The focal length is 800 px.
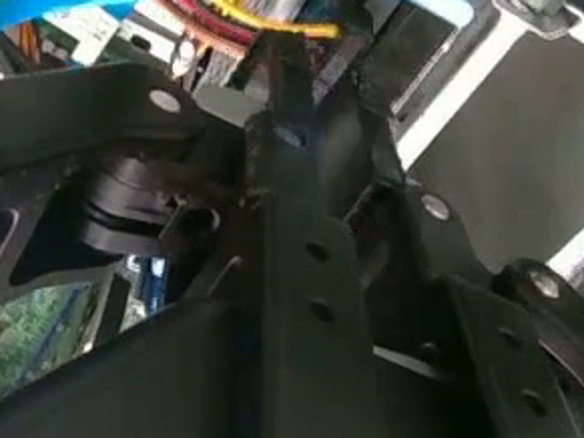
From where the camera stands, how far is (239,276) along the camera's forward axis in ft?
0.299

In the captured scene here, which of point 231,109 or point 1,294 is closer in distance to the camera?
point 1,294

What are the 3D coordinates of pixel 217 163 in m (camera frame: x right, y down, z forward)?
(-0.011, -0.008, 0.114)

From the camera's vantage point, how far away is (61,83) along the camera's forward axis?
10.1 cm

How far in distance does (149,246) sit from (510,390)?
50 millimetres

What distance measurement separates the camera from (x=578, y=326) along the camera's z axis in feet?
0.378

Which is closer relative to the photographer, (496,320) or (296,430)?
(296,430)

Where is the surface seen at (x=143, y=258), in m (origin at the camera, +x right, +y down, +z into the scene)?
(-0.021, 0.005, 0.113)

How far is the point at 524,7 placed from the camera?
156 millimetres

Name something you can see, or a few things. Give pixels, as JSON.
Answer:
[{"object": "blue wire", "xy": [21, 13]}]

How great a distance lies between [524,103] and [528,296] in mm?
158

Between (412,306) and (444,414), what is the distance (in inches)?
0.84

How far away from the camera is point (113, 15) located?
0.860ft

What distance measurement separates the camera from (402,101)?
16.8 centimetres

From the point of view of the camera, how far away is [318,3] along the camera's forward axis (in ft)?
0.519

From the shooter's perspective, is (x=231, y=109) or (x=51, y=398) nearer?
(x=51, y=398)

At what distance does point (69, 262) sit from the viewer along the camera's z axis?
0.339ft
